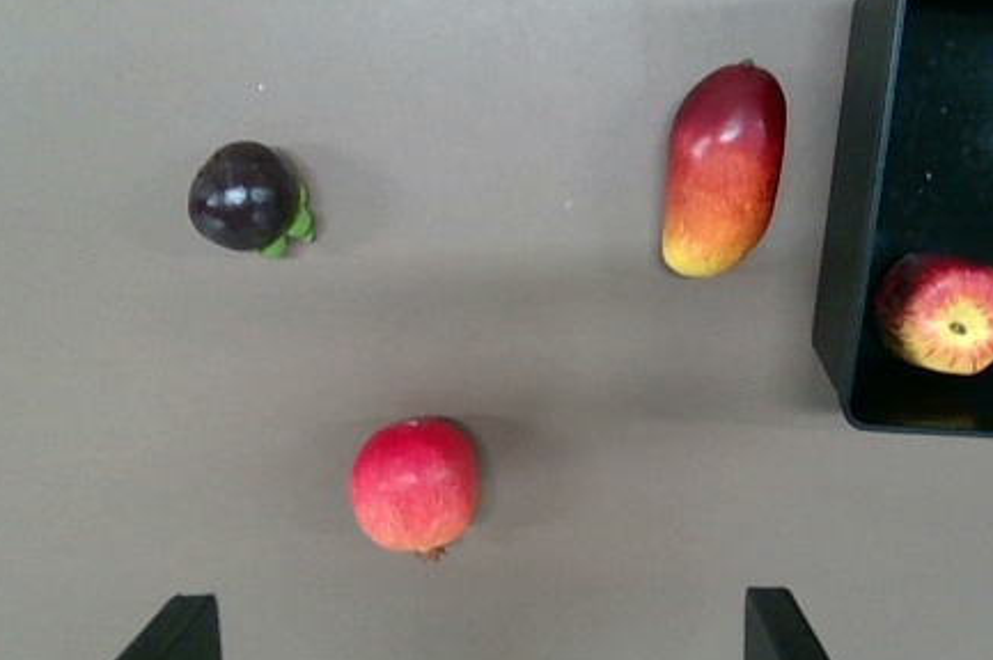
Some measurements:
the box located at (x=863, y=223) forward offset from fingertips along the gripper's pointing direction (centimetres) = 28.0
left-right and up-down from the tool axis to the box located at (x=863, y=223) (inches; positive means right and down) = (6.6, -2.5)
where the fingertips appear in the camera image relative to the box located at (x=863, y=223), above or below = below
